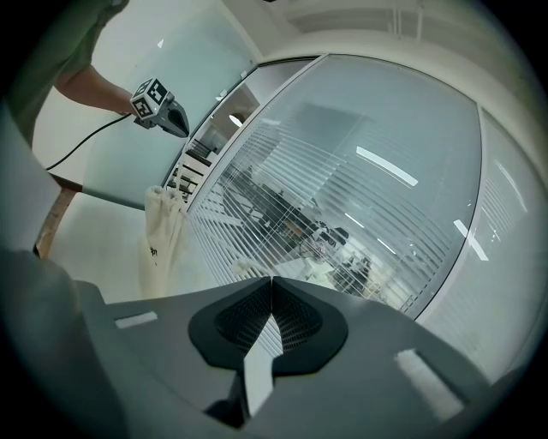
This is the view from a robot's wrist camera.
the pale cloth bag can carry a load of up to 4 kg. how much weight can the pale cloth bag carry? it can carry up to 4 kg.
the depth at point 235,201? 59.2 centimeters
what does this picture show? a fisheye view past a dark gripper in the foreground, with a large glass panel behind it, a pale cloth bag hanging nearby, and someone's arm next to a second gripper with black and white markers on it.
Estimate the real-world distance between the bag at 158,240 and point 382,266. 77.2 centimeters
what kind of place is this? it looks like an indoor room with white walls and a big glass window or partition.
